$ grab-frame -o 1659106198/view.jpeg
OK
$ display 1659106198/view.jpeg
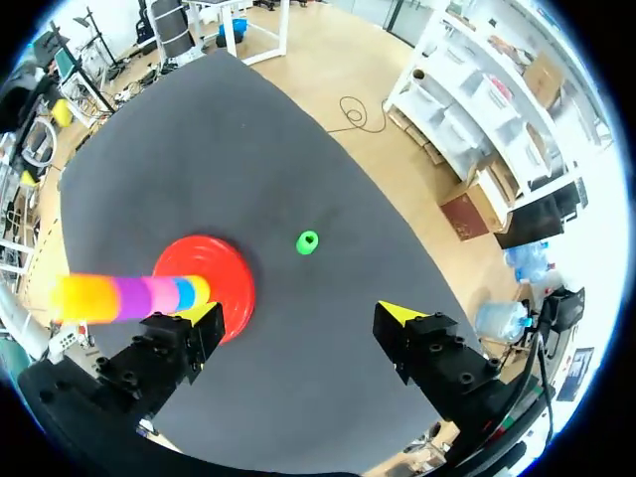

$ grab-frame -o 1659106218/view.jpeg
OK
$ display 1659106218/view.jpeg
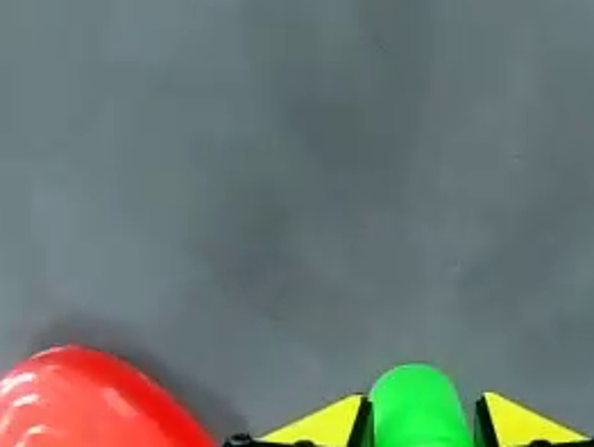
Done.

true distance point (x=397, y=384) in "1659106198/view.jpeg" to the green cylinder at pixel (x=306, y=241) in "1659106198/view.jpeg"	306 millimeters
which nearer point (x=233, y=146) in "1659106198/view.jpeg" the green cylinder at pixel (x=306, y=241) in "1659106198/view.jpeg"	the green cylinder at pixel (x=306, y=241) in "1659106198/view.jpeg"
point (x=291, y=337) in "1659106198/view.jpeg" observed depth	286 millimeters
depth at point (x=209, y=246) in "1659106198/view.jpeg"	281 millimeters
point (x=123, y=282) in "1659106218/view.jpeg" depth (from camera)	210 millimeters
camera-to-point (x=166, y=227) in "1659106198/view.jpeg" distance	303 millimeters
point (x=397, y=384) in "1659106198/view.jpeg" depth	277 millimeters
